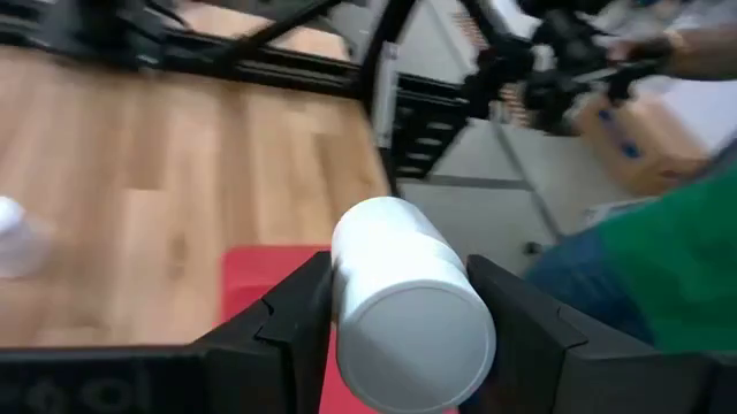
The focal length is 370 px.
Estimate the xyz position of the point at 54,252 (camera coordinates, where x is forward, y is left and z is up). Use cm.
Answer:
(33.3, 28.6, -3.8)

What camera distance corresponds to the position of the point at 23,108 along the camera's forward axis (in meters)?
0.399

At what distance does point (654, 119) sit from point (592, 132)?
394 millimetres

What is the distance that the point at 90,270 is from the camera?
1.098 ft

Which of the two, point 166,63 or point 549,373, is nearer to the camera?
point 549,373

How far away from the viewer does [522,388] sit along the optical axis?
0.074 meters

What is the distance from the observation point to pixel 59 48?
1.437 feet

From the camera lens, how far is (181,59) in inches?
20.00

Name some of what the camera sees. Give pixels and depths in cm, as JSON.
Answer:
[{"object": "bottle", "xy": [405, 301], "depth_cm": 7.6}]

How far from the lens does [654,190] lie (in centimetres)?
261.5

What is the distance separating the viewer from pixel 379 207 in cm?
12.5

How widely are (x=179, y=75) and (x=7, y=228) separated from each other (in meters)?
0.317

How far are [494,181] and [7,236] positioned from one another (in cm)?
212.7

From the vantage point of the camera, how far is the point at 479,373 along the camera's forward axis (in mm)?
82

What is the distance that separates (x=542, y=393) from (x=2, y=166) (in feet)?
1.612

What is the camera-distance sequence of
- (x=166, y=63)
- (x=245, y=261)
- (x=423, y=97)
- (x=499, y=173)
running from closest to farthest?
1. (x=245, y=261)
2. (x=166, y=63)
3. (x=423, y=97)
4. (x=499, y=173)

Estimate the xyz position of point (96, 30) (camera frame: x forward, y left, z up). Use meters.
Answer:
(0.443, 0.330, 0.216)

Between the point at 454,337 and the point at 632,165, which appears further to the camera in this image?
the point at 632,165
